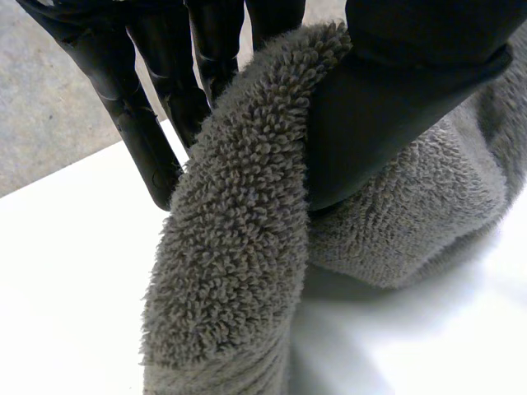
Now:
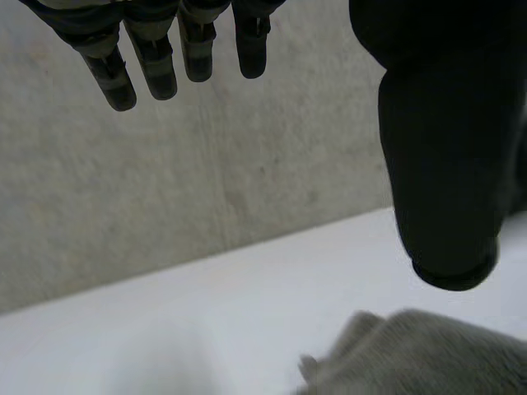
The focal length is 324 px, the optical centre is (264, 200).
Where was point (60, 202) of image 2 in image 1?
out of view
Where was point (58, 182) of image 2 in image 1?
out of view
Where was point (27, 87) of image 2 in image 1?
out of view
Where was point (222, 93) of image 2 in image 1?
out of view
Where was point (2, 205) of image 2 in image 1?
out of view
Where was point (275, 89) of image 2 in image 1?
out of view
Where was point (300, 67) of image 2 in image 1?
out of view
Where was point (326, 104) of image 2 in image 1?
out of view
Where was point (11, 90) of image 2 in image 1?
out of view
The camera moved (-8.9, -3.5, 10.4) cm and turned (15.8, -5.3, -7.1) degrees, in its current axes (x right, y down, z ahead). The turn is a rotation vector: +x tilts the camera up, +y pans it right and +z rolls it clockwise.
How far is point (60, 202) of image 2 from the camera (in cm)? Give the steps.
In image 1: out of view, so can't triangulate
Depth: about 55.6 cm
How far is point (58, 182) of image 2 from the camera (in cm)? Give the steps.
In image 1: out of view, so can't triangulate
Depth: about 55.0 cm
